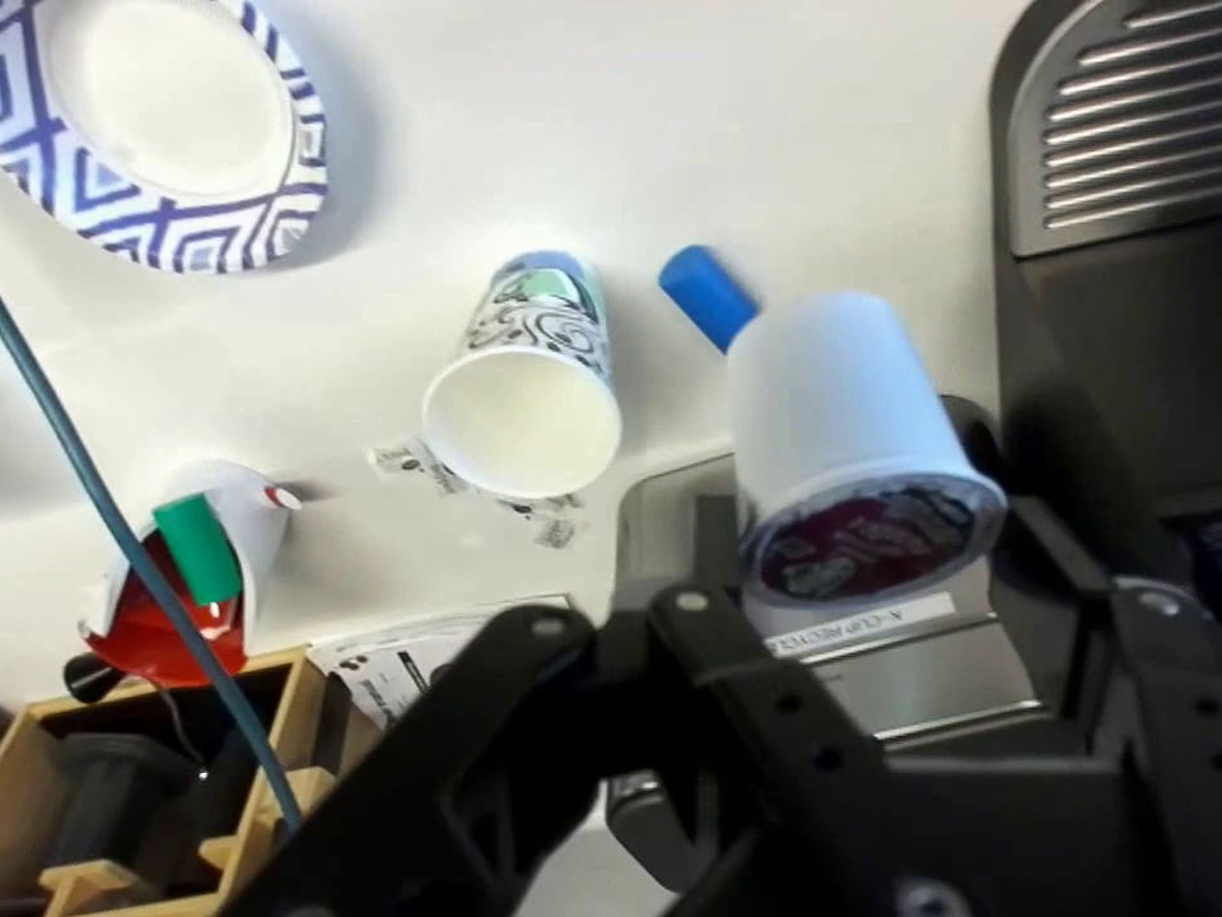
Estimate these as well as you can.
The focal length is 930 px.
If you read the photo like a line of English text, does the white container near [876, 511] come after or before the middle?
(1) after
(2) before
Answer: (1) after
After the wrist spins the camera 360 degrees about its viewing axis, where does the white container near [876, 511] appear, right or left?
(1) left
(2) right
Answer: (2) right
